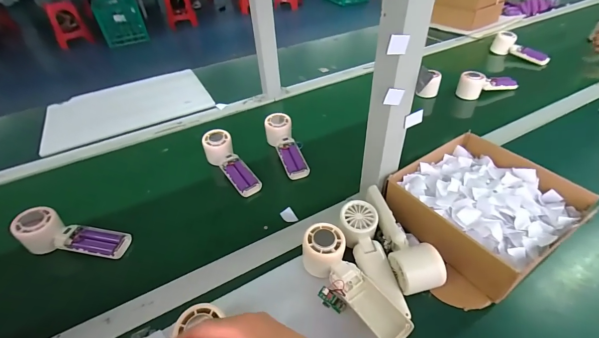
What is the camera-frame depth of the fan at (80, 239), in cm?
48.3
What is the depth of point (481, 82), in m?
0.766
